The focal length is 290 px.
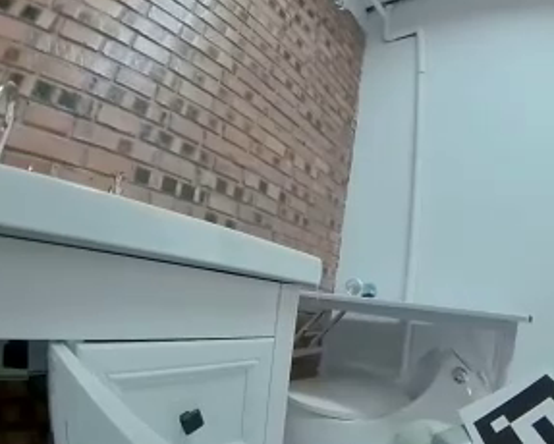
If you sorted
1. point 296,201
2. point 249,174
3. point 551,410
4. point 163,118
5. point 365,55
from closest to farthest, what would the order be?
point 551,410 → point 163,118 → point 249,174 → point 296,201 → point 365,55

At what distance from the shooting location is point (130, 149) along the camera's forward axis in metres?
0.811

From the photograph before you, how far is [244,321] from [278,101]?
1072 millimetres

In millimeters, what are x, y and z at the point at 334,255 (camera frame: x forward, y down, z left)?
(1493, 168, -297)

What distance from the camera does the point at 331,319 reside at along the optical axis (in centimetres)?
121.1

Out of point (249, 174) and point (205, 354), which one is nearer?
point (205, 354)

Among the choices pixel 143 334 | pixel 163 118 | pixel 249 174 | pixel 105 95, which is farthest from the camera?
pixel 249 174

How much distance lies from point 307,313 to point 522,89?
1.502 m

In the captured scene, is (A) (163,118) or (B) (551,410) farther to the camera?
(A) (163,118)

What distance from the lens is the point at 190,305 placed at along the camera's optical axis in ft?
1.174

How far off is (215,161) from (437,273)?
0.999 m

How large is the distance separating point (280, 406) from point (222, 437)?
0.440 feet

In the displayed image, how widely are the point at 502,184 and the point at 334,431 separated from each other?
1.229m

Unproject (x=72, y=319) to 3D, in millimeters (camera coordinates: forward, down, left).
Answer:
(261, 82, 207)

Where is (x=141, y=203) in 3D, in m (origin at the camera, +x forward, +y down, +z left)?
(0.294, -0.022, 0.133)

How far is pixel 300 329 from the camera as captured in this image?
3.300ft

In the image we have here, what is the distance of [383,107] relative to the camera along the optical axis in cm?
164.7

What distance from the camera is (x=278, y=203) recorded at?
4.011 feet

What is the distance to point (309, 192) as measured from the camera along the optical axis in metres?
1.376

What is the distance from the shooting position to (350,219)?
60.80 inches

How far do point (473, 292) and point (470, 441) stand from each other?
117.6cm

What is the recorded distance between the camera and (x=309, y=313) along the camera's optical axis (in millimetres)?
1013

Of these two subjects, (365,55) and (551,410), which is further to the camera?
(365,55)
